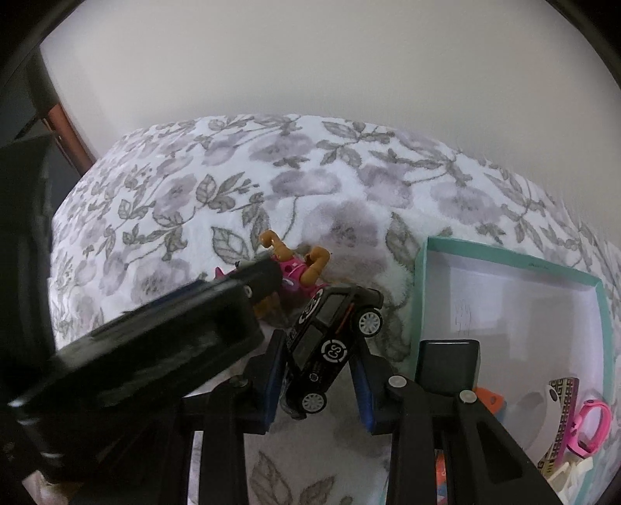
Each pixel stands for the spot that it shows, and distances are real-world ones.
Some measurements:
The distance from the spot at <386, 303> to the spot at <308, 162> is 16.5 cm.
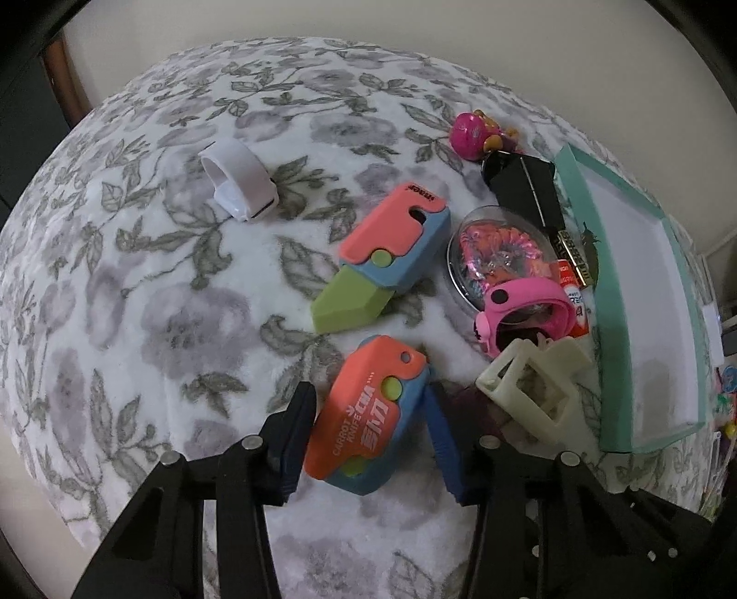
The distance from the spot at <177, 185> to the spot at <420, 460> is 24.4 cm.
